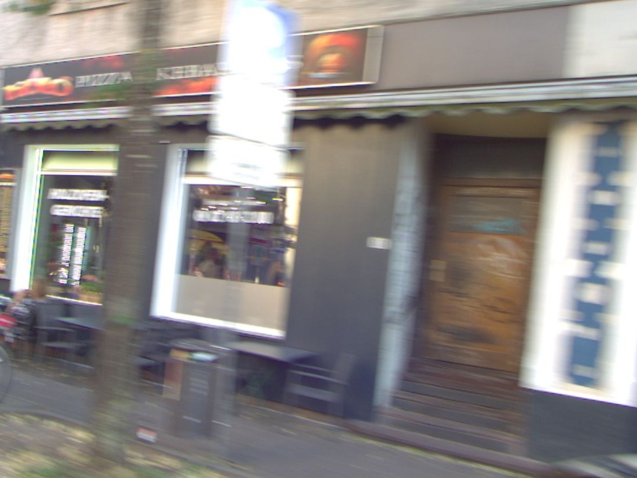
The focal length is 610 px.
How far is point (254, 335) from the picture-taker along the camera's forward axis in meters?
7.41

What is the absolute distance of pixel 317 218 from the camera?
701 centimetres

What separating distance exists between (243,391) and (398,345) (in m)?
1.87

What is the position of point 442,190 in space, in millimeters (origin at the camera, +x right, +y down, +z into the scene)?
(1451, -541, 7696)

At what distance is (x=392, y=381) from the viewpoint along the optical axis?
6886 millimetres

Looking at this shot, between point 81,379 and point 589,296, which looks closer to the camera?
point 589,296

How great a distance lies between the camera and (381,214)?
6746 mm

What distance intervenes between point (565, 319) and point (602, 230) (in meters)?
0.84

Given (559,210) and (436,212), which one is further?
(436,212)

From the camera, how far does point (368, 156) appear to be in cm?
685

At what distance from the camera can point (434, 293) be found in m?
7.60

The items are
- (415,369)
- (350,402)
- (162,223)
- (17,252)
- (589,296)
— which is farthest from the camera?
(17,252)

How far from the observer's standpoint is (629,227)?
599 cm

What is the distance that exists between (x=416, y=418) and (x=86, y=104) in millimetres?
4395

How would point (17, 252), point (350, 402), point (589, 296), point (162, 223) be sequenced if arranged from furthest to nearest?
point (17, 252), point (162, 223), point (350, 402), point (589, 296)

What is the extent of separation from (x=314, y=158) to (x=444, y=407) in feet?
9.73

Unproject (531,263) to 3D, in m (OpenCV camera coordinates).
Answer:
(2.34, 0.28, 7.27)

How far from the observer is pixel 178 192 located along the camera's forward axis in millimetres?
8088

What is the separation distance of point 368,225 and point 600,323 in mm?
2354

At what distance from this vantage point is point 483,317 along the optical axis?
740cm

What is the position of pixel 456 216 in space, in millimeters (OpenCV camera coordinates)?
(1600, -241, 7629)

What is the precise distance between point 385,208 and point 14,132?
6.09m

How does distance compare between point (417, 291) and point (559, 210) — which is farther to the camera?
point (417, 291)
